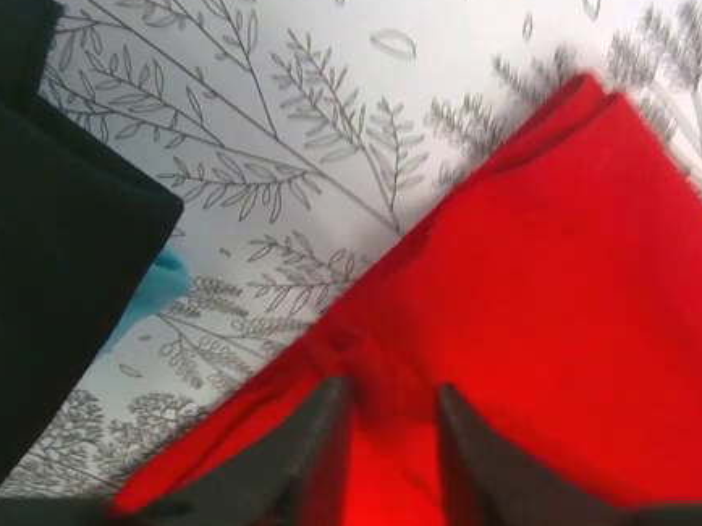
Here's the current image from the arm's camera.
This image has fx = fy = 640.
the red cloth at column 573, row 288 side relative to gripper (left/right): Right
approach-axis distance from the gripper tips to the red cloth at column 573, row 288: 44mm
